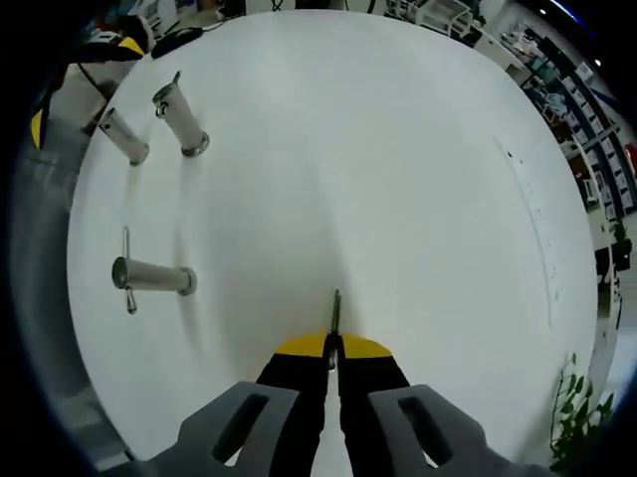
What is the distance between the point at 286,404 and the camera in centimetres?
4.7

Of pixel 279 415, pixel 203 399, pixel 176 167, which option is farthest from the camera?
pixel 176 167

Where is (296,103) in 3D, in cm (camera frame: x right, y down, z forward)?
(-2.9, -12.4, 15.7)

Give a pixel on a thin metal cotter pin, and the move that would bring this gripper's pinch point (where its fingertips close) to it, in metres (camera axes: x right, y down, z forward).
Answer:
[334,310], offset (0.000, -0.021, -0.001)

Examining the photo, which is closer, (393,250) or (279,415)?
(279,415)

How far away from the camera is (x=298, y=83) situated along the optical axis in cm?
16.4

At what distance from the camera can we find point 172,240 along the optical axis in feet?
0.39

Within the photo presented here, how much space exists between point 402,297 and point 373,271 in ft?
0.09

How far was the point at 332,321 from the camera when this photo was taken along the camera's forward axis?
123 millimetres

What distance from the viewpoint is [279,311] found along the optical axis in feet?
0.40

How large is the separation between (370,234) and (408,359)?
9.2cm

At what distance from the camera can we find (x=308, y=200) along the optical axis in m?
0.14

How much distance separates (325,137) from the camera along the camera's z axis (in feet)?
0.50

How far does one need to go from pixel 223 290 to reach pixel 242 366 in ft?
0.17

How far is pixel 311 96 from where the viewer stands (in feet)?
0.53

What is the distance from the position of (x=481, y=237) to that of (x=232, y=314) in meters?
0.20

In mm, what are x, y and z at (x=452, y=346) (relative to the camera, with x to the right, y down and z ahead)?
(96, 80, 128)

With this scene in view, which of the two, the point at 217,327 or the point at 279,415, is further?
the point at 217,327
